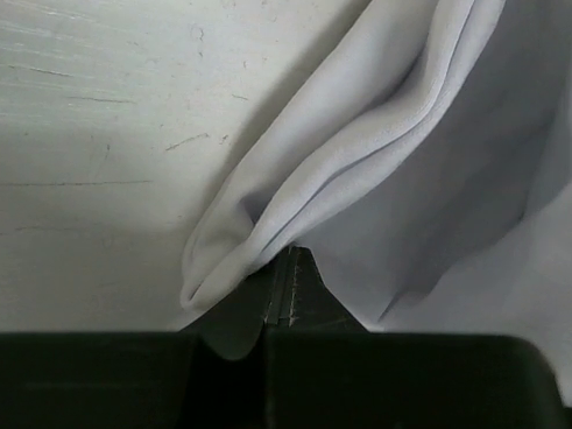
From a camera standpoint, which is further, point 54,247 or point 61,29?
point 54,247

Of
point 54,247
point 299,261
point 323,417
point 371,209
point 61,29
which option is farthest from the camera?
point 371,209

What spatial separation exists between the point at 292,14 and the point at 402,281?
0.367 feet

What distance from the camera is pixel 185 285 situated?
124mm

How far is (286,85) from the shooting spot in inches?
4.50

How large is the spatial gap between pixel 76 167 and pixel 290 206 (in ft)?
0.16

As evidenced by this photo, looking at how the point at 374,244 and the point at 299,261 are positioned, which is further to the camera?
the point at 374,244

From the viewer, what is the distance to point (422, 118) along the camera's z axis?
0.12m

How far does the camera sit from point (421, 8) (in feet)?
0.36

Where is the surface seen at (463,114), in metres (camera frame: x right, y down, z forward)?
(0.061, -0.034, 0.154)

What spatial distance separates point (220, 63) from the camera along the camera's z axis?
100mm

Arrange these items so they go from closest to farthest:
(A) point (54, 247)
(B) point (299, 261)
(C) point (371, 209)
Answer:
(A) point (54, 247)
(B) point (299, 261)
(C) point (371, 209)

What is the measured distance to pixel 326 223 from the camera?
0.486ft

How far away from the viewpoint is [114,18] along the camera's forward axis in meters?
0.08

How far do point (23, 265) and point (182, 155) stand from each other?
40mm

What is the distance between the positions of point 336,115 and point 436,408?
96mm

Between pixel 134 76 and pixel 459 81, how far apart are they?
0.264 feet

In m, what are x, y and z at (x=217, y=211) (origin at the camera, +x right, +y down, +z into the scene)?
(-0.017, -0.001, 0.117)

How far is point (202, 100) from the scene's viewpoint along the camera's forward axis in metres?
0.10

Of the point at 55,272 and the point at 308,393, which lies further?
the point at 55,272

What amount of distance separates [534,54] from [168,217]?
0.431ft

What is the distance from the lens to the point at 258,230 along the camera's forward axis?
11.5cm

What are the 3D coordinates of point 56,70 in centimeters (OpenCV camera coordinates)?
(-4.0, -2.5, 8.0)
